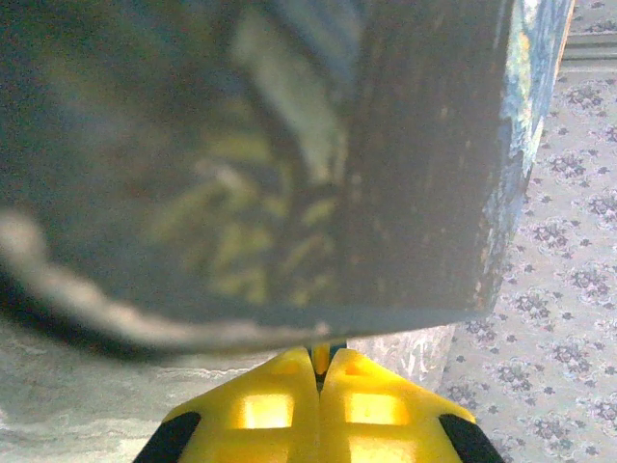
what is distance of the spot at pixel [103, 370] to the camera
Measure in millimetres. Format: JSON
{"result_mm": 94}
The spot at pixel [228, 372] to the spot at pixel [103, 370], how far in millimetres? Format: JSON
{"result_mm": 51}
How far into the scene is the spot at pixel [346, 422], counting from the camera in millimetres? Format: JSON
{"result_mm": 61}
How far into the scene is the spot at pixel [106, 397], counting from the camera in millimetres? Format: JSON
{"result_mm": 97}
How far away from the viewer does the spot at pixel [39, 366] sit in millimetres? Format: JSON
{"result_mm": 81}
